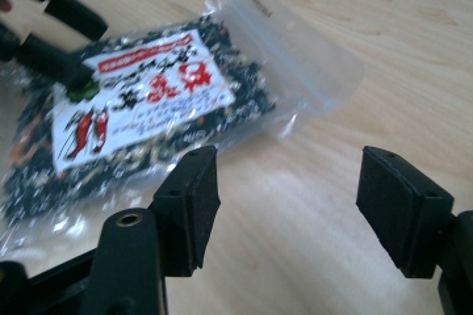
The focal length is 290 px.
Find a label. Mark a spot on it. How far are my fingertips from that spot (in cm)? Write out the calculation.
Where the fingertips would meet: at (286, 173), depth ≈ 11.2 cm
Label: at (164, 87), depth ≈ 20.4 cm
Forward = object depth - fingertip depth = 20.4 - 11.2 = 9.2 cm
Right of the fingertips ≈ -8.0 cm
Down from the fingertips ≈ -5.7 cm
Straight-line distance = √(forward² + right² + down²) = √(9.2² + (-8.0)² + (-5.7)²) = 13.5 cm
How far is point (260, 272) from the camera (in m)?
0.152
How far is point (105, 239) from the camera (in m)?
0.062
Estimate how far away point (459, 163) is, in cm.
18.7
